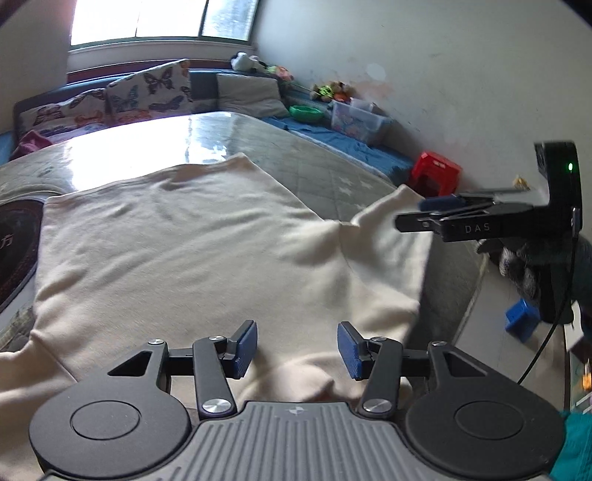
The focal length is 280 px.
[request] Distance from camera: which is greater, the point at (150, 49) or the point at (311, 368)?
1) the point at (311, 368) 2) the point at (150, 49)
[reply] 2) the point at (150, 49)
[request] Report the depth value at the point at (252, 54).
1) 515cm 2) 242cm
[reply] 2) 242cm
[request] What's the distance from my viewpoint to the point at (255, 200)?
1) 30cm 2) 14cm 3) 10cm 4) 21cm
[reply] 1) 30cm
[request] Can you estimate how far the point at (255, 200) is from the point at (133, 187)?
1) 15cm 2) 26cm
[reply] 1) 15cm
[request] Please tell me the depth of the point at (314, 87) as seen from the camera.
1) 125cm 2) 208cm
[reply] 2) 208cm
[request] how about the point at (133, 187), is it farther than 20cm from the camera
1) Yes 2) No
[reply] 1) Yes
